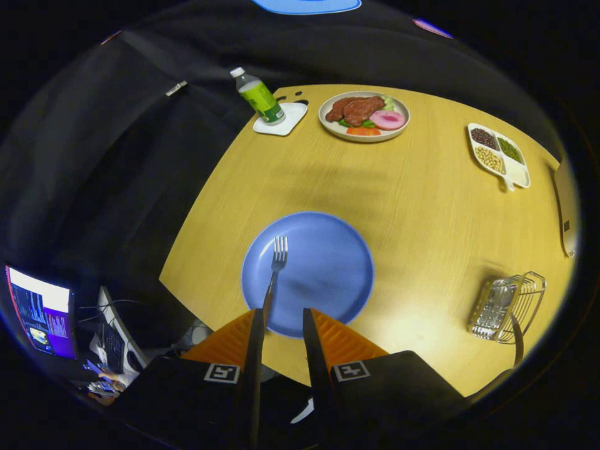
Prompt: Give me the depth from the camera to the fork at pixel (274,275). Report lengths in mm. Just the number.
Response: 315

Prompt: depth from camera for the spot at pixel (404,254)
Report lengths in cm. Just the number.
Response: 26.3

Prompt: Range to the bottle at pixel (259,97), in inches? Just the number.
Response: 14.9

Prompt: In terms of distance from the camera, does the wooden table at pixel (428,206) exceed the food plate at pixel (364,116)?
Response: no

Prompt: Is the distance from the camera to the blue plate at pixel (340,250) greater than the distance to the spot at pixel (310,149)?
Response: no

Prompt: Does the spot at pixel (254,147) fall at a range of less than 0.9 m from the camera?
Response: yes

